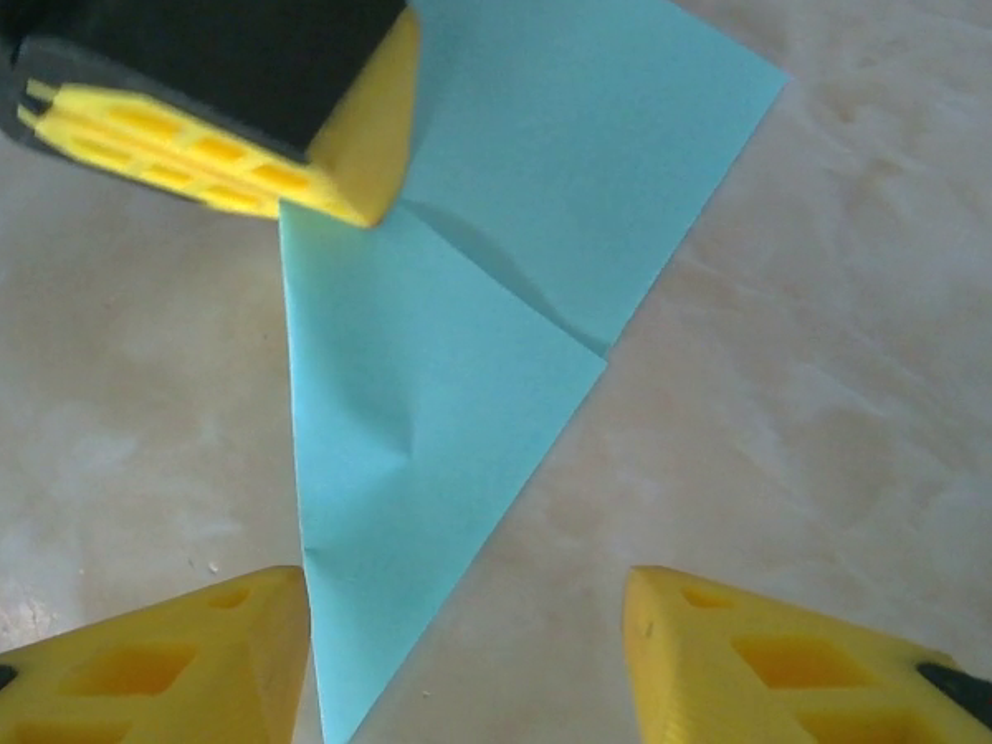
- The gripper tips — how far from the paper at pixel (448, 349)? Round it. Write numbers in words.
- seven centimetres
